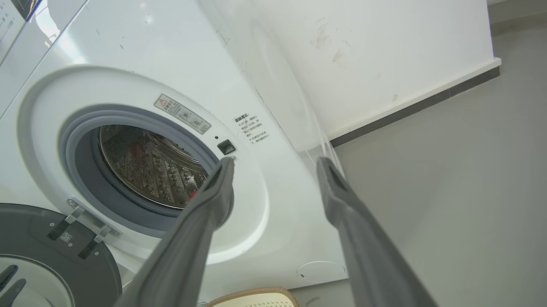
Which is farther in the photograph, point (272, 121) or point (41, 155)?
point (41, 155)

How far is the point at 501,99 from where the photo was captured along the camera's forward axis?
0.674 m

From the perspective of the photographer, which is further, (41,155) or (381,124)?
(381,124)

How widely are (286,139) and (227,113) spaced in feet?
0.298

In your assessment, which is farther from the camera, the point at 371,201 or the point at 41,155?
the point at 371,201

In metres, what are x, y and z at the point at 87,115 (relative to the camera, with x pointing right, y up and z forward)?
(-0.294, 0.057, 0.323)

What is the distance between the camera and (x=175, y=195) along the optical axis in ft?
2.458

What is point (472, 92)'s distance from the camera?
30.22 inches

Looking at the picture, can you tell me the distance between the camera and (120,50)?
0.250m

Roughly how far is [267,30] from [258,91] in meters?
0.445

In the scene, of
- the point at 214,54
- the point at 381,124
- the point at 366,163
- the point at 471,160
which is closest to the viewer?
the point at 214,54

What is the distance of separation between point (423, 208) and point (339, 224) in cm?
64.3

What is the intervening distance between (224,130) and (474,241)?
0.594 m

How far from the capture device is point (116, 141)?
0.583 metres

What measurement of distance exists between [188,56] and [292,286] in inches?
23.48

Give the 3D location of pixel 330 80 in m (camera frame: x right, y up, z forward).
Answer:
(0.230, 0.282, 0.834)

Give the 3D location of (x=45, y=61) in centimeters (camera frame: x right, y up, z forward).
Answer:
(-30.7, 12.2, 26.5)

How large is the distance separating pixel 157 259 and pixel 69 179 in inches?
20.96

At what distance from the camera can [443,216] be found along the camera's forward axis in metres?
0.525

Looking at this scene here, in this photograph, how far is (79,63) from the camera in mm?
263

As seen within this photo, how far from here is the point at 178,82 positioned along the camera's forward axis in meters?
0.266

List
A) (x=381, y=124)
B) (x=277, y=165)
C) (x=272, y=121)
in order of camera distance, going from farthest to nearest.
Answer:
(x=381, y=124) → (x=277, y=165) → (x=272, y=121)

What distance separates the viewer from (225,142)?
0.335m
